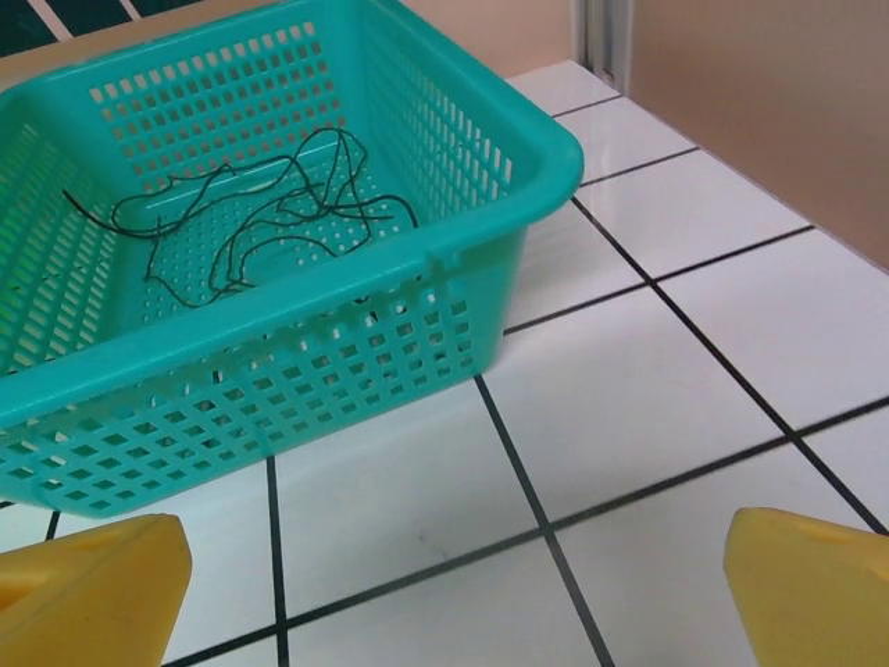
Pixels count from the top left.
**Question:** How far forward of the tool tip is the teal basket at pixel <347, 361>, along the tool axis in centimetres? Leave out the unit.
**Answer:** 11

**Question:** Please report the left/right offset of the teal basket at pixel <347, 361> from the gripper. Measure in centimetres. Leave out the unit. Count right as positive.
**Answer:** -4

